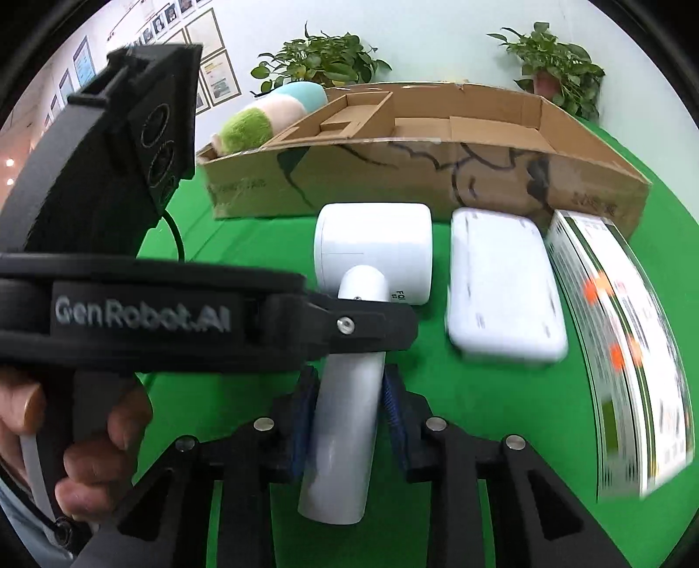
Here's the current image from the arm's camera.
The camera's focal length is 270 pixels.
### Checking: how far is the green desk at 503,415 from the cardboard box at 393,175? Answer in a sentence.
Measured point to point, the green desk at 503,415 and the cardboard box at 393,175 are 0.165 m apart.

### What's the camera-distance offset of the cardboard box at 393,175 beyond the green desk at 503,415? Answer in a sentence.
Measured from the camera, the cardboard box at 393,175 sits behind the green desk at 503,415 by 0.068 m.

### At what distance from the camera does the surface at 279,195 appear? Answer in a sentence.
The camera depth at the surface at 279,195 is 0.216 m.

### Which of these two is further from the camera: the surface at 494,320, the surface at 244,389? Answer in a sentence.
Of the two, the surface at 494,320 and the surface at 244,389, the farther is the surface at 244,389.

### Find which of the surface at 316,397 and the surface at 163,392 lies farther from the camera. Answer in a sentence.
Measured from the camera, the farther of the surface at 316,397 and the surface at 163,392 is the surface at 163,392.

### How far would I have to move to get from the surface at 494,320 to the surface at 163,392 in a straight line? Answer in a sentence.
Measured point to point, the surface at 494,320 and the surface at 163,392 are 0.211 m apart.

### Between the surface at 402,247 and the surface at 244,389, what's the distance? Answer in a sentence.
The distance from the surface at 402,247 to the surface at 244,389 is 0.114 m.

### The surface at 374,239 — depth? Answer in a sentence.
Looking through the camera, the surface at 374,239 is about 0.121 m away.

